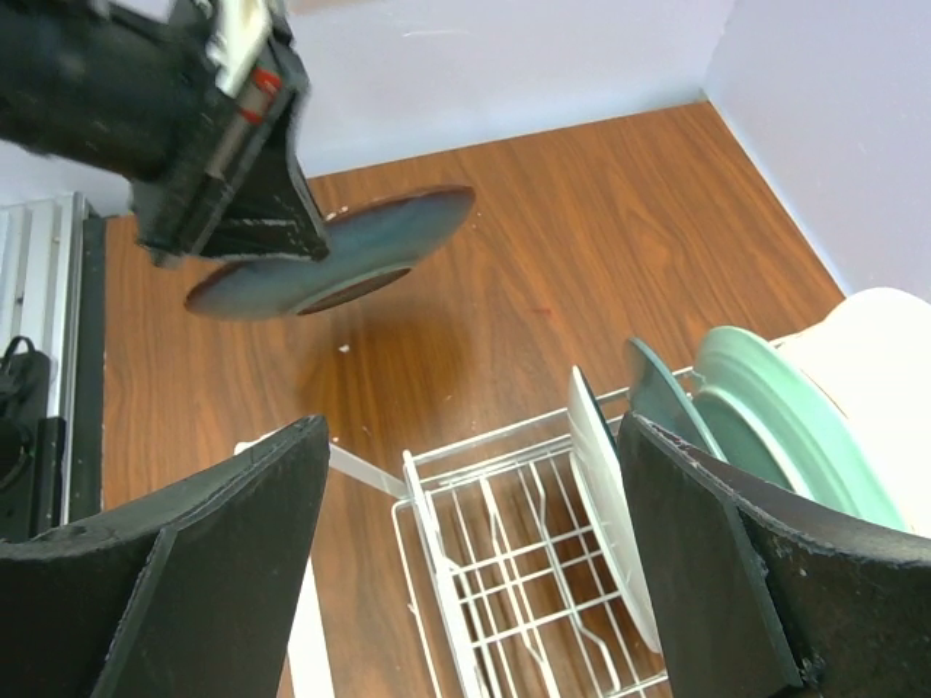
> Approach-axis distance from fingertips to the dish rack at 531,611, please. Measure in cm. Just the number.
4.4
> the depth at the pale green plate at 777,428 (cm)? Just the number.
26.9
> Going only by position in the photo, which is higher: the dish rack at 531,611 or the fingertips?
the fingertips
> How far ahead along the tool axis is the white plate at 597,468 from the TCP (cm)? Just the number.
4.4
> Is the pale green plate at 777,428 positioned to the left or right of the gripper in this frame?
right
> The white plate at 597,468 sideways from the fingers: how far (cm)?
right: 5.5
